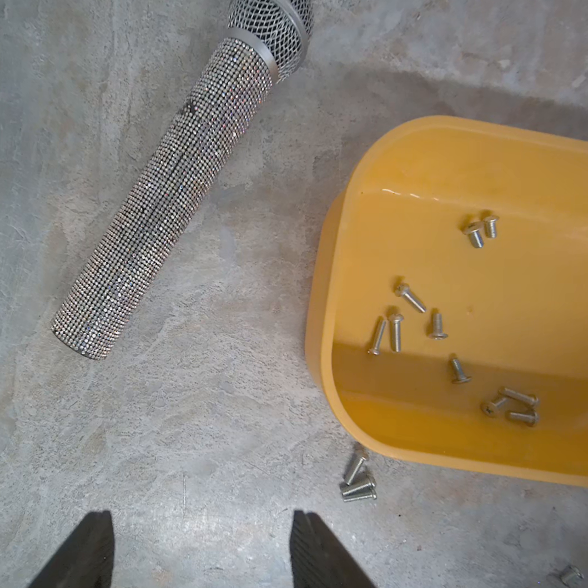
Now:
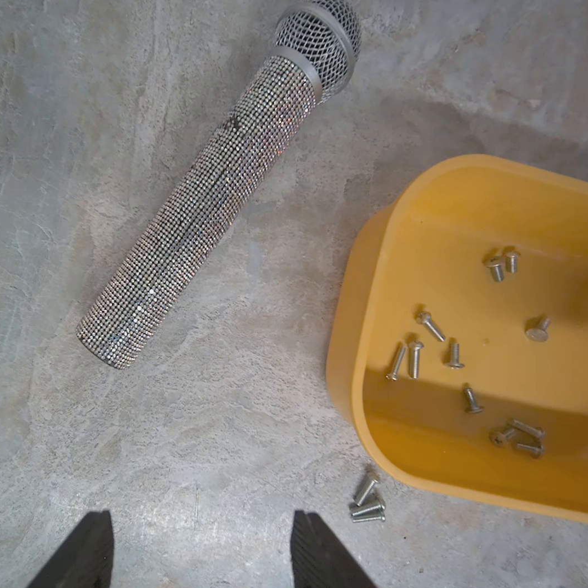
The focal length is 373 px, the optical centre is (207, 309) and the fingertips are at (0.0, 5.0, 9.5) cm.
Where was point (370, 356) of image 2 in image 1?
[339, 329]
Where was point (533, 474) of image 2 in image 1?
[530, 443]
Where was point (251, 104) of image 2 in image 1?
[205, 87]
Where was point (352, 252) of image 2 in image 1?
[323, 228]
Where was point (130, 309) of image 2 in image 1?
[100, 299]
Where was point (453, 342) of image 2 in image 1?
[435, 313]
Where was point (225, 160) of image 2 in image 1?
[183, 144]
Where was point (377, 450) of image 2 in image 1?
[355, 425]
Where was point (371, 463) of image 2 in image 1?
[356, 440]
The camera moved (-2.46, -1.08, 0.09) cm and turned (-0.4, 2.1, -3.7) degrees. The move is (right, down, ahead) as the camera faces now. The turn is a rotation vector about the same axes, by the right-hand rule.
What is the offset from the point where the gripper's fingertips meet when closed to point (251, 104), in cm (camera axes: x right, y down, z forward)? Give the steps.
In image 1: (205, 87)
Lens distortion: small
Corrected for the turn = (205, 87) rotated by (0.4, -2.1, 3.7) degrees = (206, 83)
Disparity in x = 206 - 251 = -45 px
Pixels from centre = 206 - 207 = -1 px
Depth = (focal length * move right - pixels from centre * move ahead) / disparity = (373 * (-2.46) - (-1) * 0.09) / (-45) = (-917.58 - (-0.09)) / (-45) = -917.49 / (-45) = 20.4 cm
Right of the camera: about 2.4 cm
Down from the camera: about -10.6 cm
From the fingertips = (right, down, depth) - fingertips = (2.4, -10.6, 20.4) - (0.0, 5.0, 9.5) = (2.4, -15.6, 10.9) cm
Between the fingers? no
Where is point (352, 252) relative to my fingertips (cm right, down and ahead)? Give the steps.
In image 1: (323, 228)
Lens distortion: small
Corrected for the turn = (323, 228) rotated by (0.4, -2.1, 3.7) degrees = (313, 233)
Disparity in x = 313 - 352 = -39 px
Pixels from centre = 313 - 207 = 106 px
Depth = (focal length * move right - pixels from centre * move ahead) / disparity = (373 * (-2.46) - 106 * 0.09) / (-39) = (-917.58 - 9.54) / (-39) = -927.12 / (-39) = 23.8 cm
Right of the camera: about 9.3 cm
Down from the camera: about -3.4 cm
From the fingertips = (right, down, depth) - fingertips = (9.3, -3.4, 23.8) - (0.0, 5.0, 9.5) = (9.3, -8.4, 14.3) cm
Between the fingers? no
